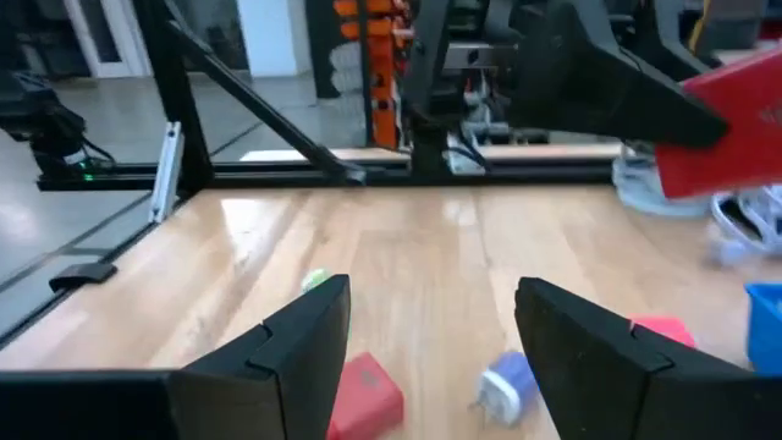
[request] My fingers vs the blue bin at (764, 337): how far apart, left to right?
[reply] Right by 0.237 meters.
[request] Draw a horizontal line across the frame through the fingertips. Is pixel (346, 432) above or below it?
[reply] Below.
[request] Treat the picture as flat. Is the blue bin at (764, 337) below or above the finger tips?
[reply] Below.
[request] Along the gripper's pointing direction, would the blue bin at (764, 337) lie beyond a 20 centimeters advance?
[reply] No.
